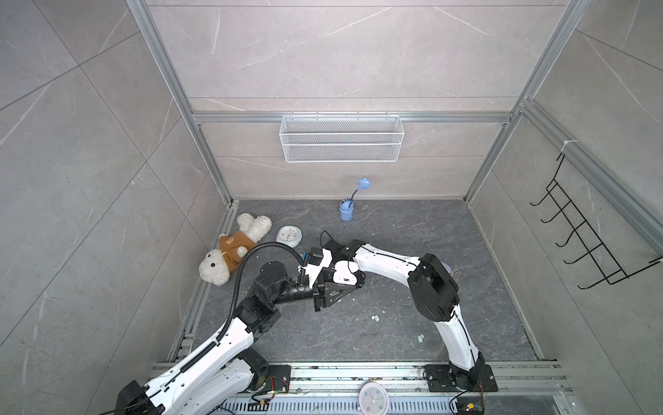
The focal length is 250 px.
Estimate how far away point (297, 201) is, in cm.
122.4
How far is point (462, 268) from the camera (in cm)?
100.0
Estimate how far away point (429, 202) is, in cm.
123.2
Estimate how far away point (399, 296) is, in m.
0.923
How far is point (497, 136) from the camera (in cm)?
101.3
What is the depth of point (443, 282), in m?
0.577
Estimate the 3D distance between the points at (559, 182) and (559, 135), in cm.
14.0
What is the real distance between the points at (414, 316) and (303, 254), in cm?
53.5
